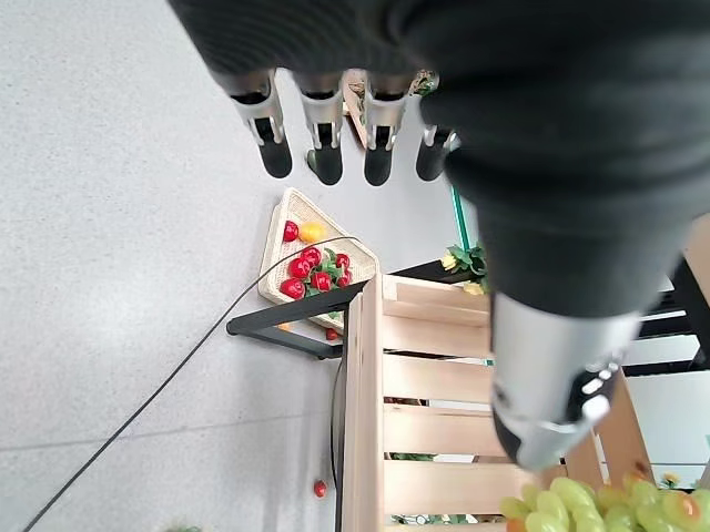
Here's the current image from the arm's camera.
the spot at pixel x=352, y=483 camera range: 390 mm
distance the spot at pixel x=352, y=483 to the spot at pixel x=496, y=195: 407 mm
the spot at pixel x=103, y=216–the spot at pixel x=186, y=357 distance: 306 mm
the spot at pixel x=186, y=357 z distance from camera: 699 mm
